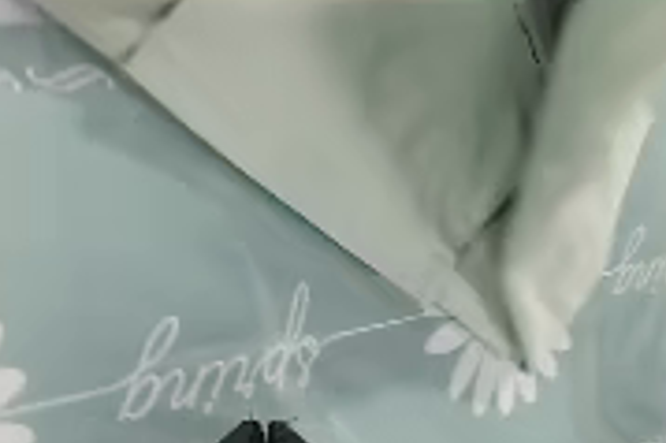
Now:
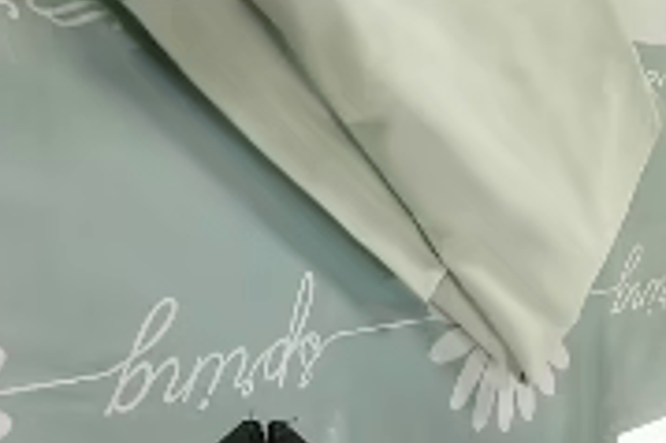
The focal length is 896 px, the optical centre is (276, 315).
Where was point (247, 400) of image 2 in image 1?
[249, 401]
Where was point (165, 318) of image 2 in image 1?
[168, 334]
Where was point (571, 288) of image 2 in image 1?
[569, 275]
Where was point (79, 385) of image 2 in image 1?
[92, 398]
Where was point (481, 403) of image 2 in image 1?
[481, 390]
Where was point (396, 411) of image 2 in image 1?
[395, 402]
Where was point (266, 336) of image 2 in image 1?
[264, 343]
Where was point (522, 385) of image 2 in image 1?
[523, 372]
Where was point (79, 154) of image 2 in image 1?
[81, 196]
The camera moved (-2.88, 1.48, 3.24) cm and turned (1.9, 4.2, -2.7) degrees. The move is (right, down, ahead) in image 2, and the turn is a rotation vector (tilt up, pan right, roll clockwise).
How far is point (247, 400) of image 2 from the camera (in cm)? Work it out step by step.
Same point in image 1: (249, 401)
Lens distortion: small
With the camera's turn undone = (249, 401) rotated by (-1.9, -4.2, 2.7) degrees = (178, 429)
Parallax in x = 178 - 247 = -69 px
Pixels from centre = 178 - 276 = -98 px
Depth = (focal length * move right - pixels from centre * move ahead) / parallax = (896 * (-2.88) - (-98) * 3.24) / (-69) = (-2580.48 - (-317.52)) / (-69) = -2262.96 / (-69) = 32.8 cm
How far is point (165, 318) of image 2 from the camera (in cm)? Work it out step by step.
Same point in image 1: (168, 334)
Lens distortion: small
With the camera's turn undone = (168, 334) rotated by (-1.9, -4.2, 2.7) degrees = (99, 357)
Parallax in x = 99 - 165 = -66 px
Pixels from centre = 99 - 276 = -177 px
Depth = (focal length * move right - pixels from centre * move ahead) / parallax = (896 * (-2.88) - (-177) * 3.24) / (-66) = (-2580.48 - (-573.48)) / (-66) = -2007 / (-66) = 30.4 cm
